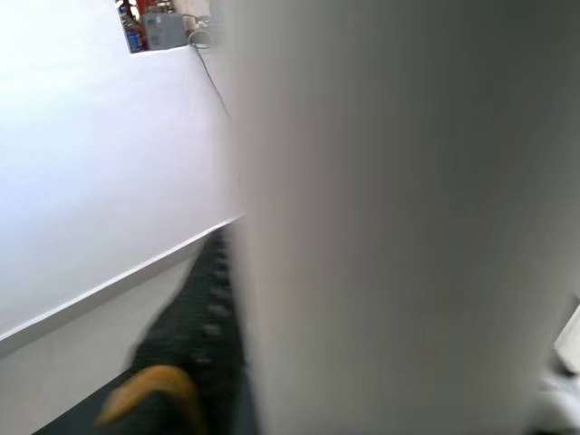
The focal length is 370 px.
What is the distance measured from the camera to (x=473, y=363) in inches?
2.49

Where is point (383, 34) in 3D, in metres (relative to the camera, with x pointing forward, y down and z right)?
(0.041, -0.020, 0.010)

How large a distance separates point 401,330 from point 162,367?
0.140 feet

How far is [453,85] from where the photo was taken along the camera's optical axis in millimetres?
43

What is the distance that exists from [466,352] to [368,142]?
0.149ft

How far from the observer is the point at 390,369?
62 millimetres

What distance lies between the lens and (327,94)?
45mm

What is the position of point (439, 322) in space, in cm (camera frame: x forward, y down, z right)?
(5.1, 1.6, 2.1)

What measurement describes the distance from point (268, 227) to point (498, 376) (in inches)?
1.82

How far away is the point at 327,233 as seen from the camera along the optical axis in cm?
4.9

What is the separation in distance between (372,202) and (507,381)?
1.68 inches

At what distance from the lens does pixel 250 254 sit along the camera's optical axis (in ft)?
0.194

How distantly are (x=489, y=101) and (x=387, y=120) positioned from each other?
13 millimetres

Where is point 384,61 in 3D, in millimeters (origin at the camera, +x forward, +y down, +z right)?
(42, -17, 11)

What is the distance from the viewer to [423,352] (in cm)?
6.5

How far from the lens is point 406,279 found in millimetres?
49

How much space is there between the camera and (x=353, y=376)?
0.063 metres
